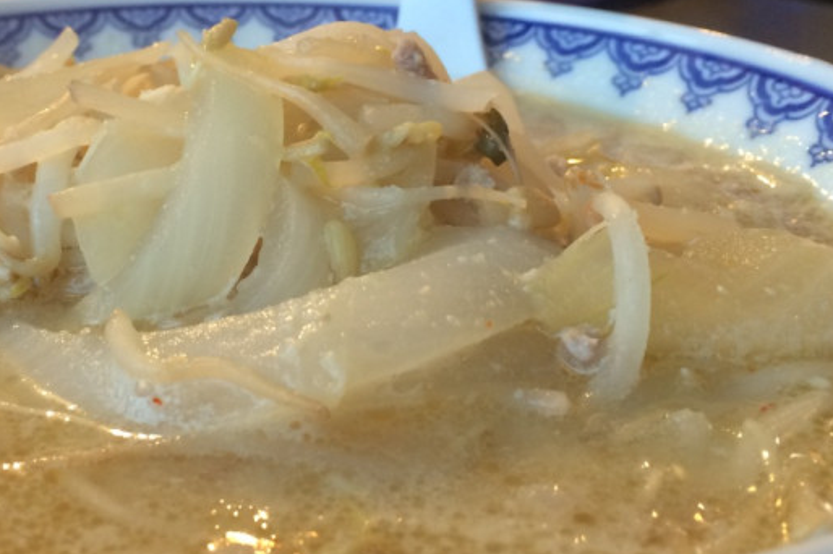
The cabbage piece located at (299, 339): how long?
Approx. 7.2 cm.

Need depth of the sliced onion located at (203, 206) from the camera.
Approx. 23.3 cm.

